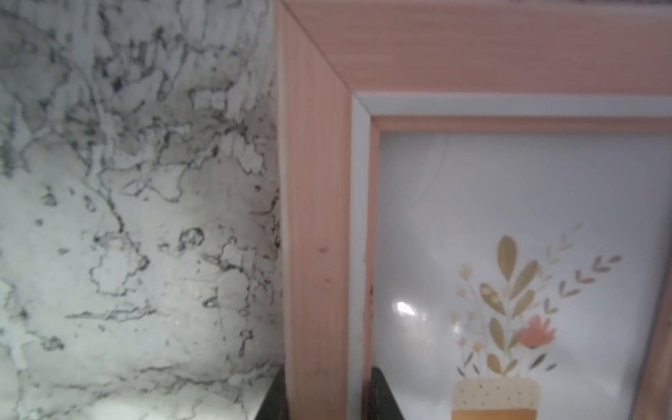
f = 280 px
Guess how far the table at (83, 227) is from the lens.
A: 7.6 centimetres
B: 5.4 centimetres
A
How far away does the spot at (253, 407) sit from the point where this was shot?
A: 42.6 centimetres
B: 9.7 centimetres
C: 20.3 centimetres
B
How far from the camera would you say the spot at (339, 39) is?
A: 1.5 centimetres
B: 3.0 centimetres
C: 13.2 centimetres
D: 6.3 centimetres
D
What distance separates the spot at (121, 281) from the camera?
A: 8.1 centimetres
B: 17.2 centimetres
A
Does the spot at (40, 0) lie farther from the camera than the spot at (519, 273)?
A: Yes
B: No
B
How far from the camera would you say the spot at (487, 362) is?
A: 46.6 centimetres
B: 9.9 centimetres
C: 4.6 centimetres
D: 21.5 centimetres
B
